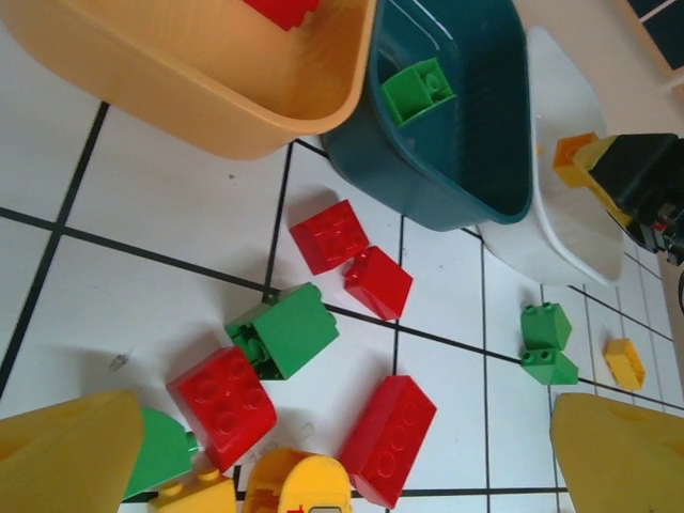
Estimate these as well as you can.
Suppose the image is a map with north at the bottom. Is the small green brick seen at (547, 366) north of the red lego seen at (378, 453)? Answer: No
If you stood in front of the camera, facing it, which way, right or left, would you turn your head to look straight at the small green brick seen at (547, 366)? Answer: Left
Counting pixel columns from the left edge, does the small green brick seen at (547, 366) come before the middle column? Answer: No
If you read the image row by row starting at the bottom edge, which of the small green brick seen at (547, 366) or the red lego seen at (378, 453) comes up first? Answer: The red lego
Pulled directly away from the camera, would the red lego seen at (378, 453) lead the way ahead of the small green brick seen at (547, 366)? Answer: No
